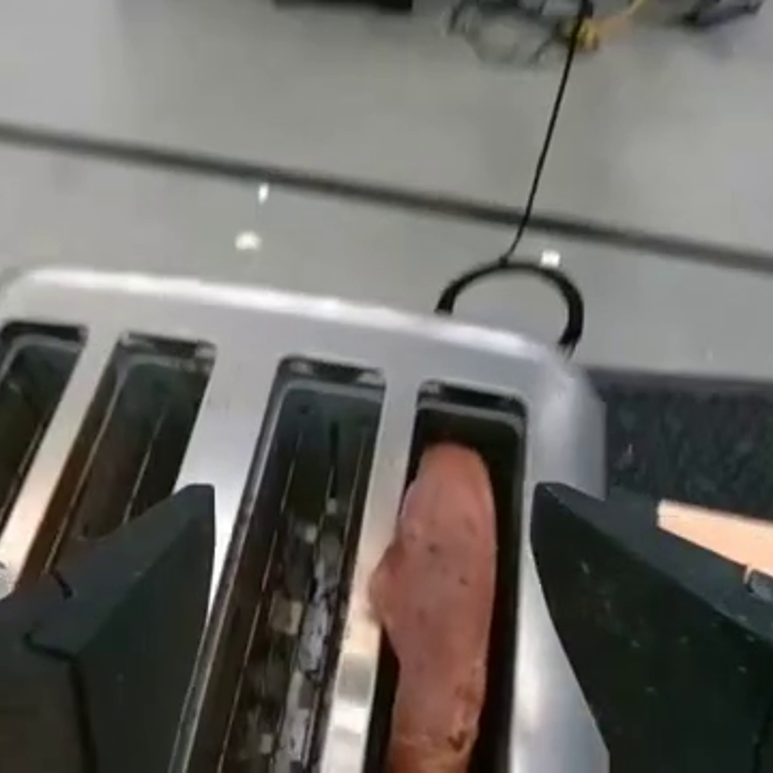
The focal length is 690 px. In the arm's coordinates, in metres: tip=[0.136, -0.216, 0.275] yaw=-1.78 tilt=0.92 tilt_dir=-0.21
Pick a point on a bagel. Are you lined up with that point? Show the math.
Bagel: at (441, 591)
Spot straight below the gripper: (338, 640)
Gap right in the image ≈ 0.028 m
Gap up in the image ≈ 0.010 m
Image right, in the arm's axes = (cos(yaw), sin(yaw)) = (cos(-1.78), sin(-1.78)) = (-0.208, -0.978)
Image up, in the arm's axes = (-sin(yaw), cos(yaw)) = (0.978, -0.208)
Move = gap right * image right + gap up * image up = 0.028 * (-0.208, -0.978) + 0.010 * (0.978, -0.208) = (0.004, -0.029) m
New position = tip + move = (0.136, -0.216) + (0.004, -0.029) = (0.140, -0.245) m
Length of the move = sqrt(0.004^2 + (-0.029)^2) = 0.029 m
Lined up (within 0.02 m)? 0.029 >= 0.02, so no
